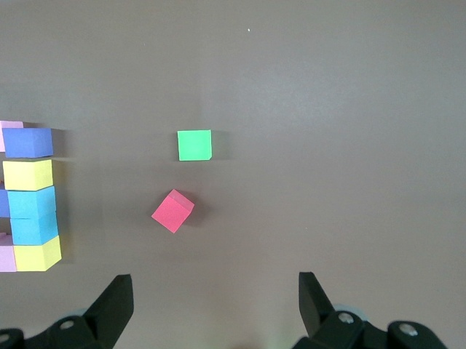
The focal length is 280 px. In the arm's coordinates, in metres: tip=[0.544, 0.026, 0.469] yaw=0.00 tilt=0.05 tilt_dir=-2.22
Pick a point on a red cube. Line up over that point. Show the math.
Red cube: pixel (175, 207)
Spot straight below the gripper: (234, 169)
Offset right in the image ≈ -0.121 m
Offset up in the image ≈ -0.070 m
Image right, in the arm's axes = (cos(yaw), sin(yaw)) = (cos(0.00), sin(0.00)) = (1.000, 0.000)
Image up, in the arm's axes = (-sin(yaw), cos(yaw)) = (0.000, 1.000)
Move = offset right × image right + offset up × image up = -0.121 × (1.000, 0.000) + (-0.070) × (0.000, 1.000) = (-0.121, -0.070) m
New position = tip + move = (0.544, 0.026) + (-0.121, -0.070) = (0.423, -0.044) m
Length of the move = √((-0.121)² + (-0.070)²) = 0.140 m
Already lined up (within 0.02 m)? 0.140 ≥ 0.02, so no
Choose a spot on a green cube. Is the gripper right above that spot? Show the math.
Green cube: pixel (194, 142)
Spot straight below the gripper: (234, 169)
Offset right in the image ≈ -0.077 m
Offset up in the image ≈ 0.064 m
Image right, in the arm's axes = (cos(yaw), sin(yaw)) = (cos(0.00), sin(0.00)) = (1.000, 0.000)
Image up, in the arm's axes = (-sin(yaw), cos(yaw)) = (0.000, 1.000)
Move = offset right × image right + offset up × image up = -0.077 × (1.000, 0.000) + 0.064 × (0.000, 1.000) = (-0.077, 0.064) m
New position = tip + move = (0.544, 0.026) + (-0.077, 0.064) = (0.467, 0.090) m
Length of the move = √((-0.077)² + 0.064²) = 0.100 m
Lined up (within 0.02 m)? 0.100 ≥ 0.02, so no
